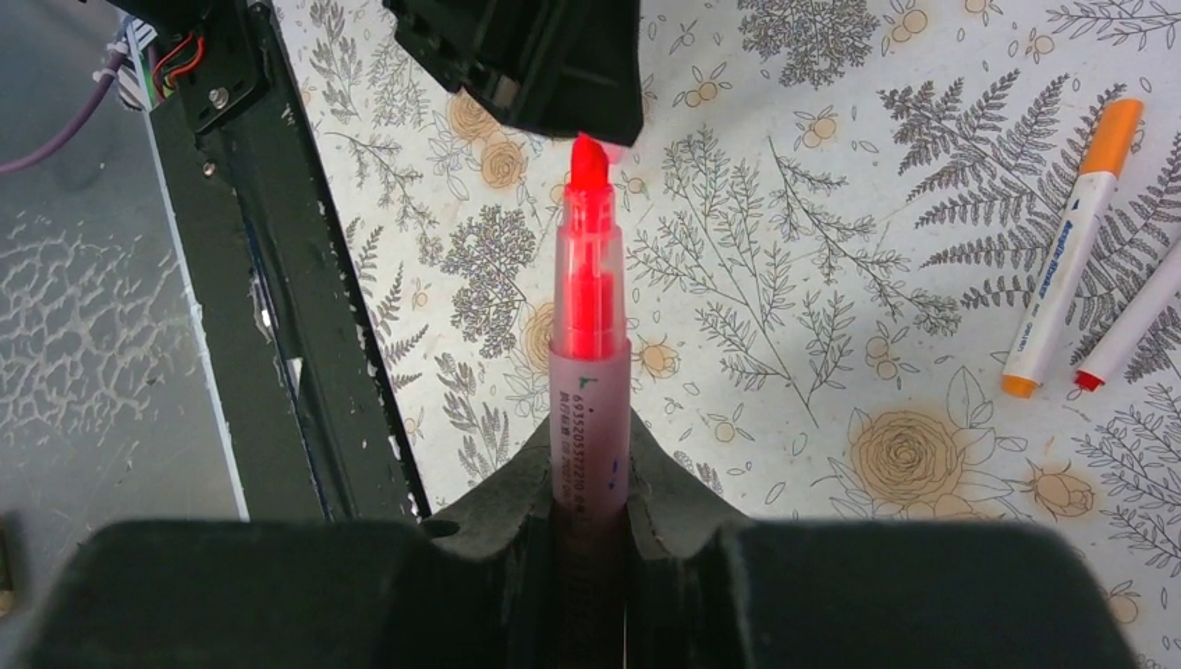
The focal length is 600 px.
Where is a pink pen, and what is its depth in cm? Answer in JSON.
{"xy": [588, 347], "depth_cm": 7.6}
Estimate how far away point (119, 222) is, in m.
0.453
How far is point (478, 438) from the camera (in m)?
0.329
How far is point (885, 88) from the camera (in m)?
0.273
